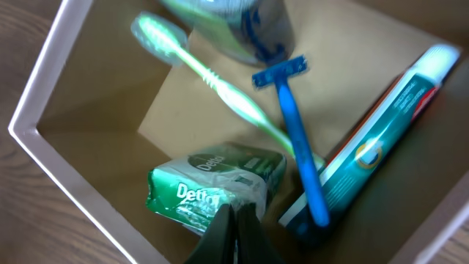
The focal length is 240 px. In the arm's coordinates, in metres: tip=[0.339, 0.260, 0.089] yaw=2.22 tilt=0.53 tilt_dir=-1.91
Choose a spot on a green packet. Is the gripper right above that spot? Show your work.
Green packet: pixel (196, 193)
Spot straight below the gripper: (270, 175)
Offset right in the image: about -0.017 m
Offset up in the image: about 0.008 m (measured parallel to the ground, though from here the point appears below the landing spot)
Image right, in the arm's axes = (cos(yaw), sin(yaw)) = (cos(2.22), sin(2.22)) = (-0.605, 0.797)
Image up, in the arm's axes = (-sin(yaw), cos(yaw)) = (-0.797, -0.605)
Move = offset right * image right + offset up * image up = -0.017 * (-0.605, 0.797) + 0.008 * (-0.797, -0.605) = (0.004, -0.018) m
Goal = tip + move = (0.339, 0.260) + (0.004, -0.018) = (0.343, 0.242) m
Distance to move = sqrt(0.004^2 + (-0.018)^2) = 0.018 m
Lined up (within 0.02 m)? 0.018 < 0.02, so yes
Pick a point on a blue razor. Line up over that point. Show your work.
Blue razor: pixel (275, 75)
Spot straight below the gripper: (270, 175)
Offset right in the image: about 0.005 m
Offset up in the image: about 0.076 m
Image right, in the arm's axes = (cos(yaw), sin(yaw)) = (cos(2.22), sin(2.22)) = (-0.605, 0.797)
Image up, in the arm's axes = (-sin(yaw), cos(yaw)) = (-0.797, -0.605)
Move = offset right * image right + offset up * image up = 0.005 * (-0.605, 0.797) + 0.076 * (-0.797, -0.605) = (-0.064, -0.042) m
Goal = tip + move = (0.339, 0.260) + (-0.064, -0.042) = (0.275, 0.218) m
Distance to move = sqrt((-0.064)^2 + (-0.042)^2) = 0.077 m
Already lined up (within 0.02 m)? 0.077 >= 0.02, so no
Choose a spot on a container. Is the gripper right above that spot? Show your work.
Container: pixel (116, 113)
Spot straight below the gripper: (270, 175)
Offset right in the image: about -0.120 m
Offset up in the image: about 0.048 m
Image right, in the arm's axes = (cos(yaw), sin(yaw)) = (cos(2.22), sin(2.22)) = (-0.605, 0.797)
Image up, in the arm's axes = (-sin(yaw), cos(yaw)) = (-0.797, -0.605)
Move = offset right * image right + offset up * image up = -0.120 * (-0.605, 0.797) + 0.048 * (-0.797, -0.605) = (0.034, -0.125) m
Goal = tip + move = (0.339, 0.260) + (0.034, -0.125) = (0.373, 0.135) m
Distance to move = sqrt(0.034^2 + (-0.125)^2) = 0.130 m
Lined up (within 0.02 m)? 0.130 >= 0.02, so no
